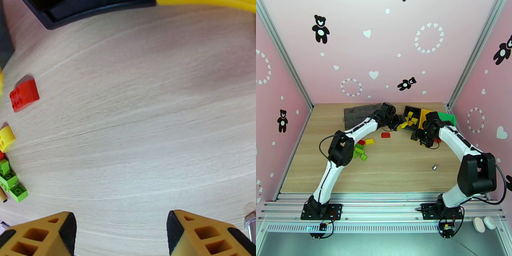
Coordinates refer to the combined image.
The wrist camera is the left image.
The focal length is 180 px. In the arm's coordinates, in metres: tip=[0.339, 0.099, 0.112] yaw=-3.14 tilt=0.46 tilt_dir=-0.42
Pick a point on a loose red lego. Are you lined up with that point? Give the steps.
Loose red lego: at (25, 95)
Spot straight below the gripper: (161, 152)
Gap right in the picture ≈ -0.186 m
Gap up in the picture ≈ 0.060 m
Picture right, in the arm's axes = (cos(yaw), sin(yaw)) = (cos(-3.14), sin(-3.14)) = (-1.000, -0.002)
Picture up, in the arm's axes = (-sin(yaw), cos(yaw)) = (0.002, -1.000)
Move = gap right × picture right + gap up × picture up = -0.186 × (-1.000, -0.002) + 0.060 × (0.002, -1.000) = (0.186, -0.060) m
Target = tip + move = (0.339, 0.099) + (0.186, -0.060) = (0.525, 0.039) m
Distance to move = √(0.186² + (-0.060)²) = 0.195 m
Lined up (within 0.02 m)? 0.195 ≥ 0.02, so no
